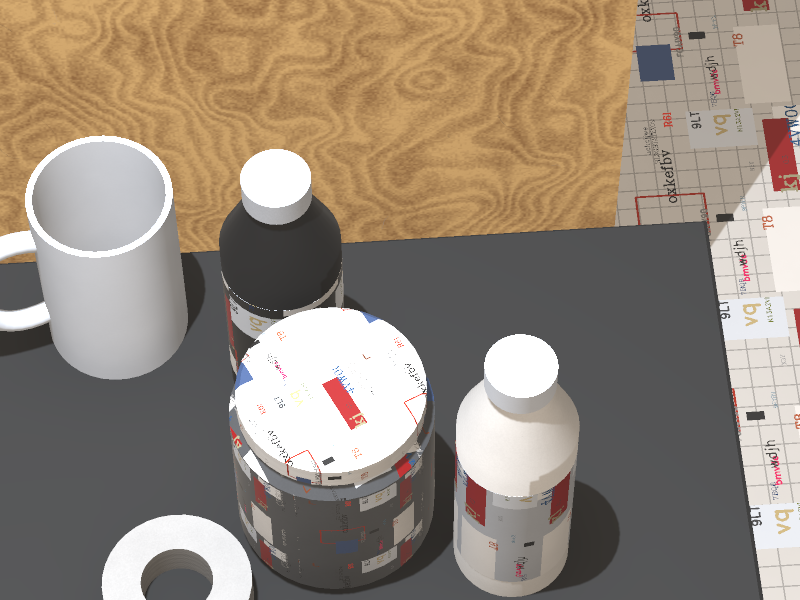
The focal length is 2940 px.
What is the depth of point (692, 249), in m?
1.41
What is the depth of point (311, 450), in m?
1.23
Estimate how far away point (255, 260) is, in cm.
126.2
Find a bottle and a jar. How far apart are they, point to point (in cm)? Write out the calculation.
Bottle: at (515, 471), depth ≈ 121.6 cm
Jar: at (333, 448), depth ≈ 122.7 cm
Offset across the image ≈ 7.6 cm
Depth offset = 122.7 − 121.6 = 1.1 cm
Straight-line distance = √(offset across the image² + depth offset²) = √(7.6² + 1.1²) = 7.7 cm
